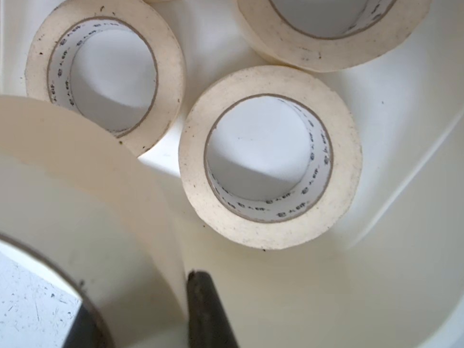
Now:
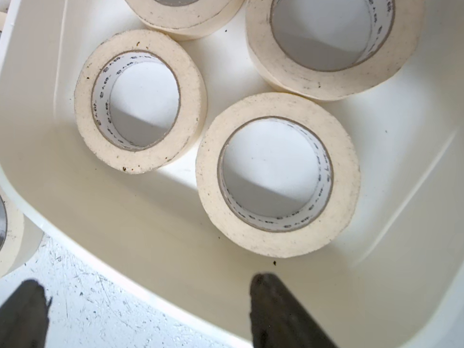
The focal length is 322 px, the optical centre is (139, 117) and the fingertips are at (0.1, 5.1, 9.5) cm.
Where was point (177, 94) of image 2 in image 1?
[154, 71]
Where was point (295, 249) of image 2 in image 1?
[290, 239]
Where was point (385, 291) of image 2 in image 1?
[388, 282]
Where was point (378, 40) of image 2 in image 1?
[384, 0]
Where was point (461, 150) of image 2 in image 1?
out of view
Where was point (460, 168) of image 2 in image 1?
out of view
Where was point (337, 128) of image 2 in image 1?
[338, 105]
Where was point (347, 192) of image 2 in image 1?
[348, 176]
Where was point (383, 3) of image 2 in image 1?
out of view
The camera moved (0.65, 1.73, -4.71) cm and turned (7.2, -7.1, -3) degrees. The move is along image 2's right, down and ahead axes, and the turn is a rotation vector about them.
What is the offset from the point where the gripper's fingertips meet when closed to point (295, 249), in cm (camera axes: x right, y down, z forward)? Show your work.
In image 1: (290, 239)
Lens distortion: small
With the camera's turn undone = (290, 239) rotated by (-7.2, 7.1, 3) degrees = (345, 309)
Parallax in y = 309 - 249 = 60 px
Pixels from centre = 309 - 117 = 192 px
Depth = (focal length * move down - pixels from centre * move ahead) / parallax = (322 * 1.73 - 192 * (-4.71)) / 60 = (557.06 - (-904.32)) / 60 = 1461.38 / 60 = 24.4 cm
Right of the camera: about 11.7 cm
Down from the camera: about 9.3 cm
From the fingertips = (right, down, depth) - fingertips = (11.7, 9.3, 24.4) - (0.1, 5.1, 9.5) = (11.6, 4.2, 14.9) cm
Is that point where the fingertips would close? no
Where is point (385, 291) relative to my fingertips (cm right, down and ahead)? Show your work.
In image 1: (388, 282)
Lens distortion: small
With the camera's turn undone = (388, 282) rotated by (-7.2, 7.1, 3) degrees = (473, 379)
Parallax in x = 473 - 385 = 88 px
Pixels from centre = 473 - 139 = 334 px
Depth = (focal length * move right - pixels from centre * move ahead) / parallax = (322 * 0.65 - 334 * (-4.71)) / 88 = (209.3 - (-1573.14)) / 88 = 1782.44 / 88 = 20.3 cm
Right of the camera: about 15.6 cm
Down from the camera: about 10.4 cm
From the fingertips = (right, down, depth) - fingertips = (15.6, 10.4, 20.3) - (0.1, 5.1, 9.5) = (15.5, 5.3, 10.8) cm
Is that point where the fingertips would close? no
